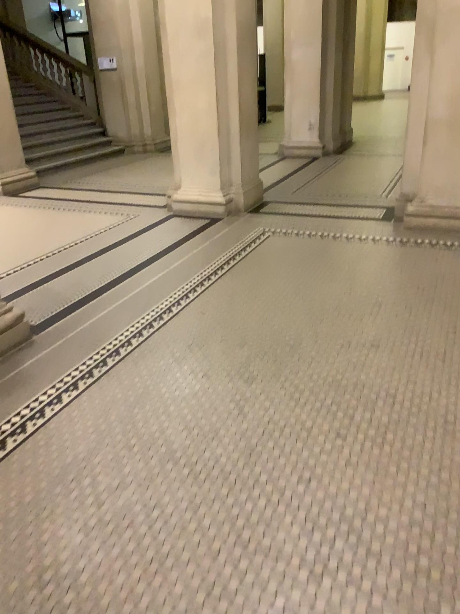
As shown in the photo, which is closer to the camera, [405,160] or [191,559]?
[191,559]

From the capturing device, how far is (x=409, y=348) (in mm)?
2936

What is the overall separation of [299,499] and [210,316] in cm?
169

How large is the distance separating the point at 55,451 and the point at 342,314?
1.97m

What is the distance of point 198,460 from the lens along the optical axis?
7.11 ft

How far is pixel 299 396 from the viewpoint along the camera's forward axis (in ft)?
8.41

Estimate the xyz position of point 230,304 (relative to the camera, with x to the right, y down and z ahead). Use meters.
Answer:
(0.01, 0.03, 3.61)

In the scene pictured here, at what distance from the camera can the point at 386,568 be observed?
1659 millimetres

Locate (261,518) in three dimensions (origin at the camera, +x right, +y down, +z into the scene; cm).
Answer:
(12, 80, 187)

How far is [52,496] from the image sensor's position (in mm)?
2016

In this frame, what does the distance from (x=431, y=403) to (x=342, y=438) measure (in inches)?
21.0

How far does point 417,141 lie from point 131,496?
4.17 meters

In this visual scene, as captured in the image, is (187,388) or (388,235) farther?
(388,235)

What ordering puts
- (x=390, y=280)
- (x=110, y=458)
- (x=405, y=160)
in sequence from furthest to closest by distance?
(x=405, y=160) > (x=390, y=280) > (x=110, y=458)

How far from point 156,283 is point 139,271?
1.07ft

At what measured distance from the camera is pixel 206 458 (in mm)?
2178

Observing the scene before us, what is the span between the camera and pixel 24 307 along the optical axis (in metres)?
3.67

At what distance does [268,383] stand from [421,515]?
1.03 m

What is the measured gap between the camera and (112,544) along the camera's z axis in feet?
5.88

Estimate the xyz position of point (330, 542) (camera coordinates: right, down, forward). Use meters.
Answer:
(0.35, 0.84, 1.76)

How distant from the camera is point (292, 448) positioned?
7.23 feet

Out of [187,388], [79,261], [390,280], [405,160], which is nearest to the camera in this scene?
[187,388]

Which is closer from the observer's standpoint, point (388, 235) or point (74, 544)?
point (74, 544)
